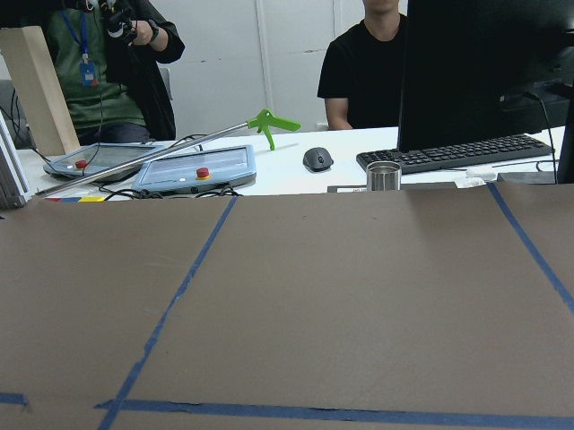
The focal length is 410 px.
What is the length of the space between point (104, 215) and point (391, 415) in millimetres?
543

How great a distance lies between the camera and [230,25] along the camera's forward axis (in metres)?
2.34

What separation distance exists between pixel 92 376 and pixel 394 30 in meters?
1.55

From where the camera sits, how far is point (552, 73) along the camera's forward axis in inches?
26.80

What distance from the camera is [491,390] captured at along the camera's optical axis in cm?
31.8

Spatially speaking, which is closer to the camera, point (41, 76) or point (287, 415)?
point (287, 415)

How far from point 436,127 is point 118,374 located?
0.58 metres

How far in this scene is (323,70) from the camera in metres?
1.63

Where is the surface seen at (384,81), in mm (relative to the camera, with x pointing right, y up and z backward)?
(364, 499, -1569)

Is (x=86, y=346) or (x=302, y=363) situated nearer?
(x=302, y=363)

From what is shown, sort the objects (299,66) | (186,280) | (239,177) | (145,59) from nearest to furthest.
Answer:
(186,280) < (239,177) < (145,59) < (299,66)

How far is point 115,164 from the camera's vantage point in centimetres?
112.0

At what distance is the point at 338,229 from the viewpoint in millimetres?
559

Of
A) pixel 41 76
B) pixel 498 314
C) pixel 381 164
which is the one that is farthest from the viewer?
pixel 41 76

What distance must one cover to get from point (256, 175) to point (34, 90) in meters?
0.82

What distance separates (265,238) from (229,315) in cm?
15.2

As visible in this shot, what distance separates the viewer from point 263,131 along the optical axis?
1160 millimetres

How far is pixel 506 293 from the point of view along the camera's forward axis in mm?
414

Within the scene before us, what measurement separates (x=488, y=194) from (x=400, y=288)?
0.26 metres

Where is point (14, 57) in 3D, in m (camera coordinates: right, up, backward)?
(-0.817, 0.467, -1.234)

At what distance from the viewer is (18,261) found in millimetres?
567

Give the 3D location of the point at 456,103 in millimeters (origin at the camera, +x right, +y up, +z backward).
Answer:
(271, 178, -669)

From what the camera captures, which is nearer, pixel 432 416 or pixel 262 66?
pixel 432 416
